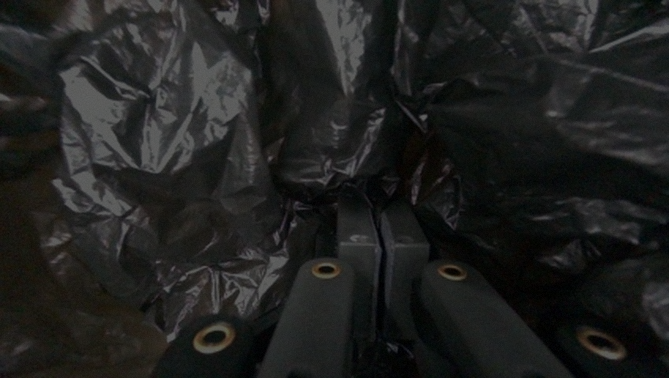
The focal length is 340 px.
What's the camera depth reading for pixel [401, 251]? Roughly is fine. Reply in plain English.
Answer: That's 8 centimeters.
